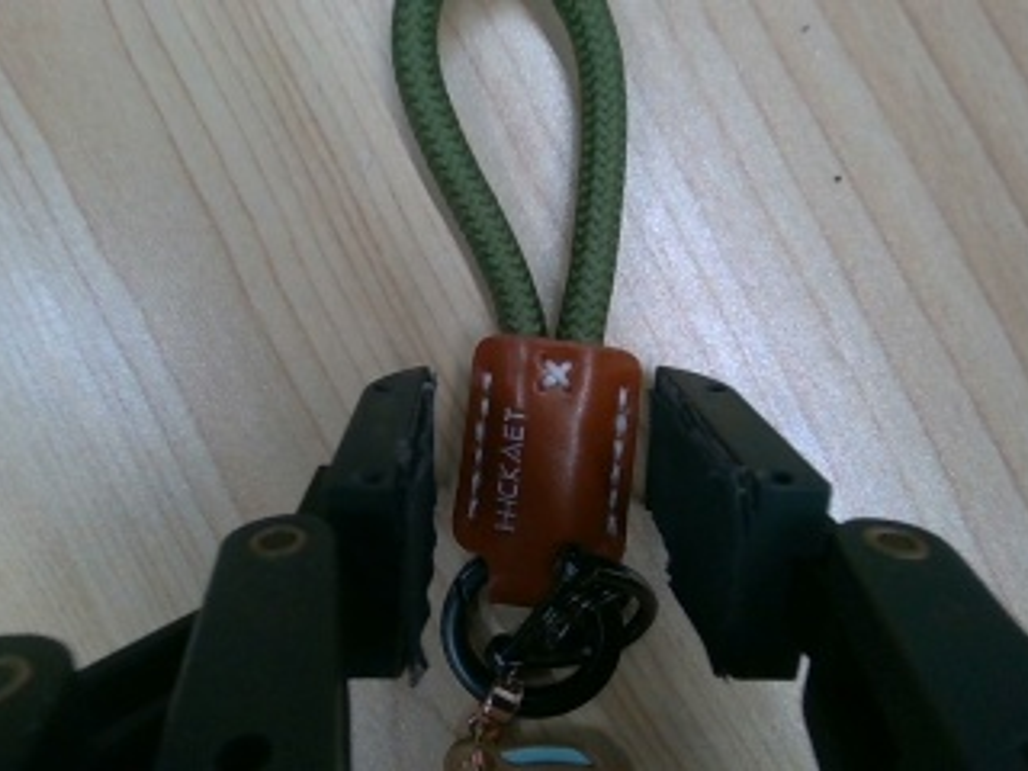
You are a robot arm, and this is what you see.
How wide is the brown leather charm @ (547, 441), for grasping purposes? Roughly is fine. About 22 mm across.
